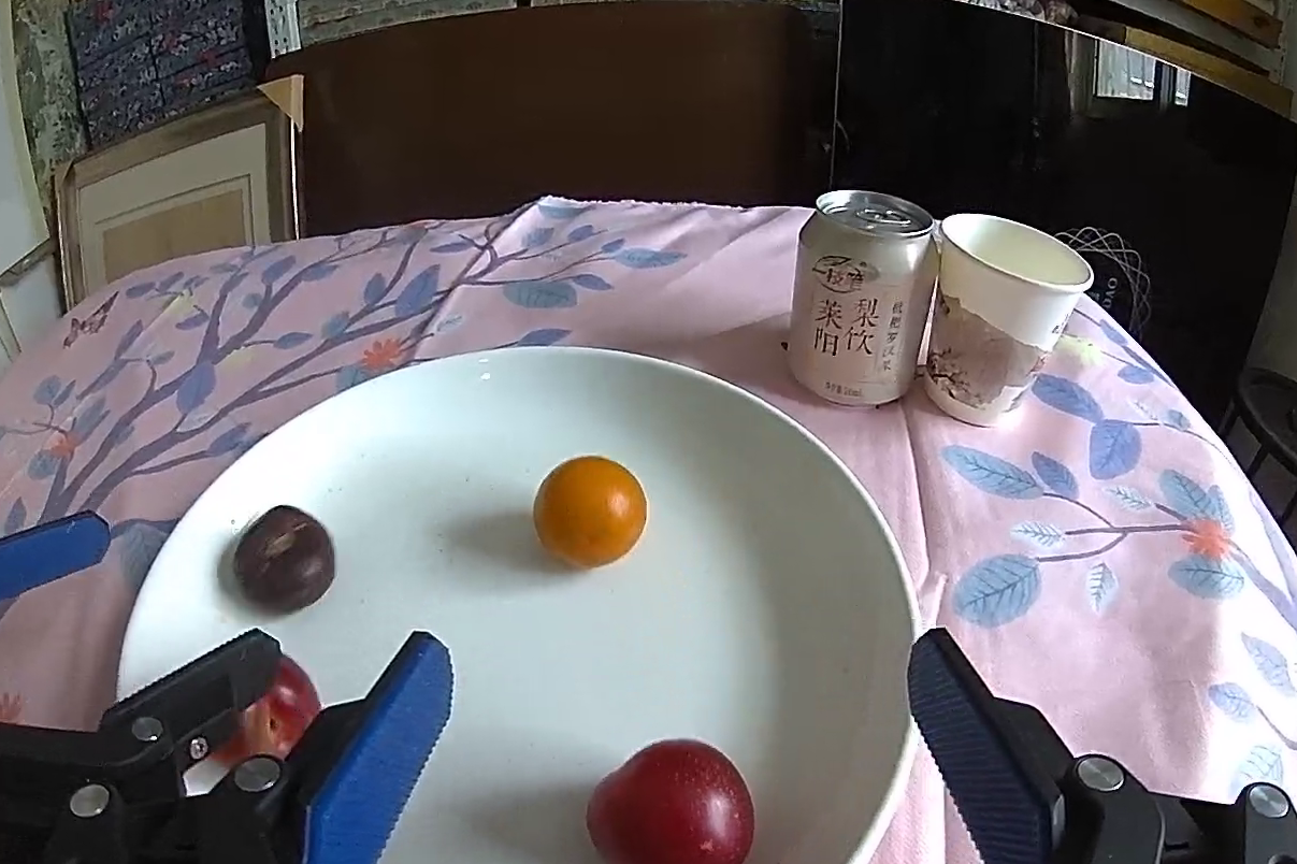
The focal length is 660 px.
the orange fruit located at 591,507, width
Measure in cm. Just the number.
3.6
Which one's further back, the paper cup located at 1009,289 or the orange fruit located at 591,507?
paper cup
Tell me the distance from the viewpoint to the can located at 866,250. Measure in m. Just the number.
0.259
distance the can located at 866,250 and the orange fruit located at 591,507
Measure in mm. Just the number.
155
